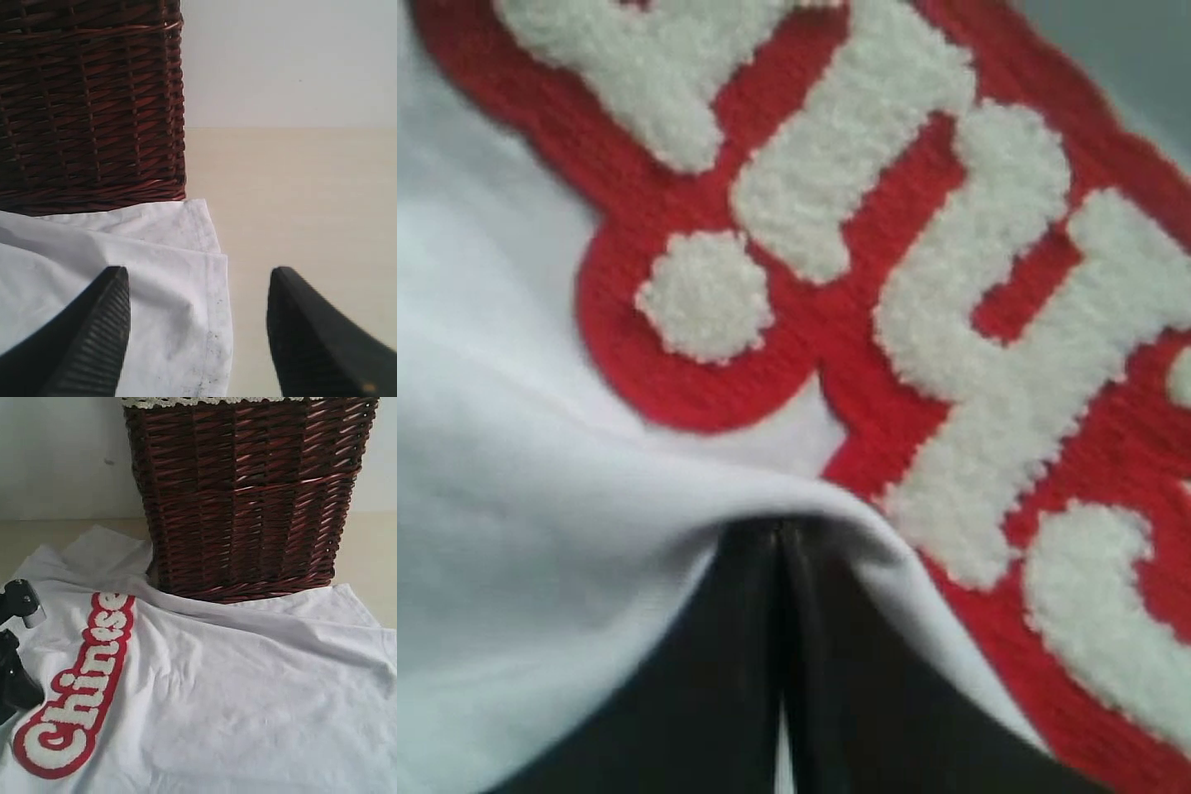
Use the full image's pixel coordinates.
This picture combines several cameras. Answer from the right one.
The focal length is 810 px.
> What's the distance from my viewpoint to the surface at x=728, y=187?
12.9 cm.
> how far is the surface at x=834, y=630 from the surface at x=1190, y=54 in real life
11.6 cm.
> Please tell me the depth of the surface at x=667, y=286 as seen from the camera.
12.6 cm.
> How far is the surface at x=844, y=725 from where the picture was taken?
6.9 cm.
